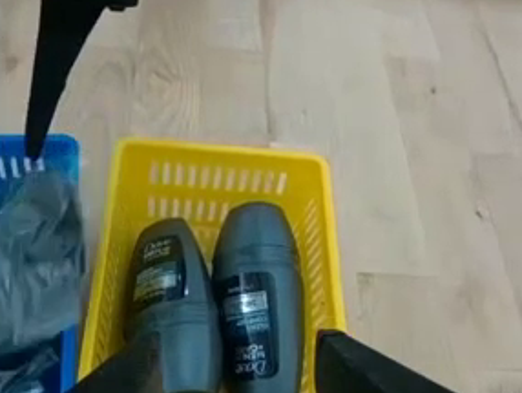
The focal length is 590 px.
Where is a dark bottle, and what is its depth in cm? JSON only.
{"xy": [170, 313], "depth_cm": 27.2}
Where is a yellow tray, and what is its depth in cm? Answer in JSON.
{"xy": [179, 178], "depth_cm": 32.3}
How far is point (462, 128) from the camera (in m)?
0.417
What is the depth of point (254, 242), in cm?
29.7
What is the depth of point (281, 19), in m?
0.469
